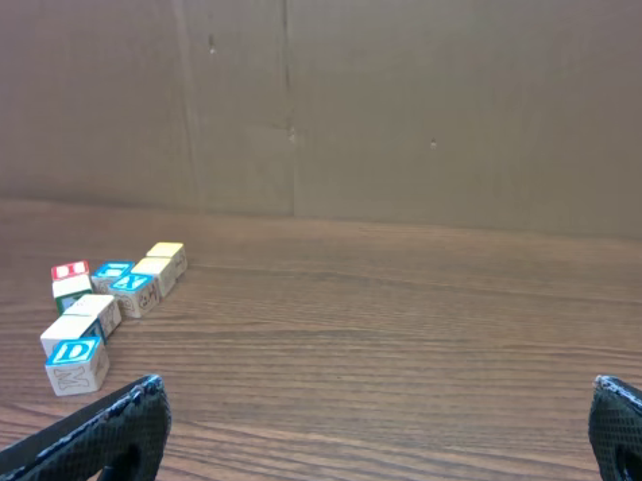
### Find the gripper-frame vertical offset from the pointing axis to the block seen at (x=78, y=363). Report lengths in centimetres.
Move 14.2 cm down.

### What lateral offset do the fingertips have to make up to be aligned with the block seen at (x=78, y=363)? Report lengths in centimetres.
About 21.9 cm left.

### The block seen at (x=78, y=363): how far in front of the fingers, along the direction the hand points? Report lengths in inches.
7.0 in from the fingertips.

